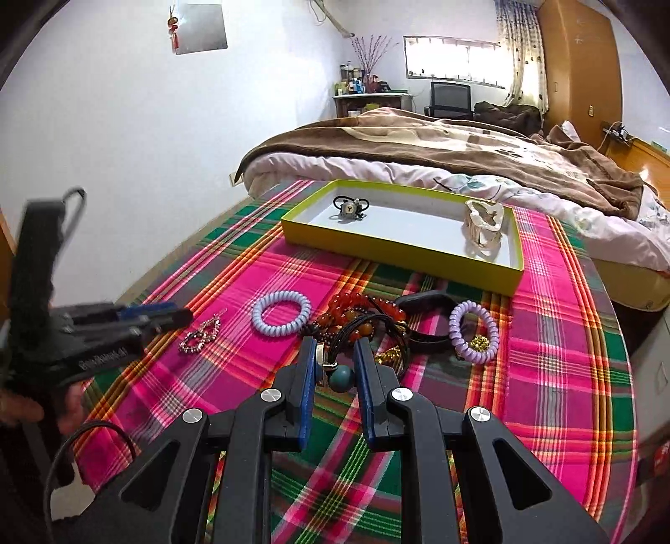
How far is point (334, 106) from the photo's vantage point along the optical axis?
2.228 metres

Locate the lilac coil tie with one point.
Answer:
[473, 331]

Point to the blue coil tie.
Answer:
(282, 314)

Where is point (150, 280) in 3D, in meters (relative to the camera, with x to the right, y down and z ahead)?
(-0.983, -0.005, 1.132)

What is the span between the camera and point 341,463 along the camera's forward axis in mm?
130

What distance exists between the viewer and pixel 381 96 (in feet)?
6.883

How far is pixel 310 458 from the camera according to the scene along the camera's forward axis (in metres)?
0.134

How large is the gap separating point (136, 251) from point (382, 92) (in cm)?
263.3

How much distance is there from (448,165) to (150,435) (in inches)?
33.36

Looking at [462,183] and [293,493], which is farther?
[462,183]

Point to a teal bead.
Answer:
(338, 375)

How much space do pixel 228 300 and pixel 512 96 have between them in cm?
290.3

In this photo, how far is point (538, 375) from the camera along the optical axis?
146 mm

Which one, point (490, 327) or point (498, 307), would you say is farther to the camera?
point (498, 307)

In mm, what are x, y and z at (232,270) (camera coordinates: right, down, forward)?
(-122, -13, 296)

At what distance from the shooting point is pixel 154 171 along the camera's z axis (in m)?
0.998

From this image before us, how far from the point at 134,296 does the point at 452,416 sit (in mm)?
1464

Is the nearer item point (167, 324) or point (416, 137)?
point (167, 324)

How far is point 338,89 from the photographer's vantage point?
2.133m

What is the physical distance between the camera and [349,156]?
760 millimetres
